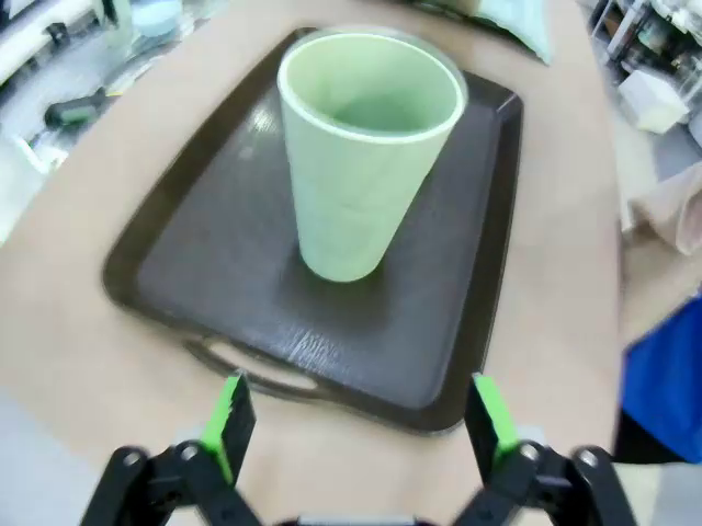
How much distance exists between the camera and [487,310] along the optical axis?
0.282 meters

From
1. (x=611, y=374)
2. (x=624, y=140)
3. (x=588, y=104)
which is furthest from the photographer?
(x=624, y=140)

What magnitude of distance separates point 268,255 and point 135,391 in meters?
0.146

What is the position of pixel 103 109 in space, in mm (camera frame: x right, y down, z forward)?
(-407, -264, 516)

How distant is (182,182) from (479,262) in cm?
26.2

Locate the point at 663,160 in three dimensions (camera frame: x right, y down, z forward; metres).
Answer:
(1.959, -0.711, 1.930)

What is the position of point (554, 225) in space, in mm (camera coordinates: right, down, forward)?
(198, -47, 361)

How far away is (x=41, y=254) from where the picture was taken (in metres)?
0.287

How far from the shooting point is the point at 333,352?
277mm

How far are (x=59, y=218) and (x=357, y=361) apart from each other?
30.7 centimetres

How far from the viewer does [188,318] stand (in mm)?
274

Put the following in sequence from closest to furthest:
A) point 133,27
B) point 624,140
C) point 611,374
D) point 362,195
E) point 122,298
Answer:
point 362,195
point 122,298
point 611,374
point 133,27
point 624,140

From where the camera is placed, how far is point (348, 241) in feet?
0.778

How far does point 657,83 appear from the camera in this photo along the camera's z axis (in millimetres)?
1812

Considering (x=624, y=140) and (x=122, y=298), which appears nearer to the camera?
(x=122, y=298)

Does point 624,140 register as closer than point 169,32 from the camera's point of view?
No

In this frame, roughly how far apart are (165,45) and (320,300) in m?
0.700

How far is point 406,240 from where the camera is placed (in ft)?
1.065

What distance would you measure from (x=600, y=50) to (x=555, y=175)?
3.214 metres

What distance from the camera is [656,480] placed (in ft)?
3.532

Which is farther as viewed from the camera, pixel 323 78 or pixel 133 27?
pixel 133 27

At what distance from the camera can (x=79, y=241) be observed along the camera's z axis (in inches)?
11.70

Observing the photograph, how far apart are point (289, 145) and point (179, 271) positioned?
6.27 inches
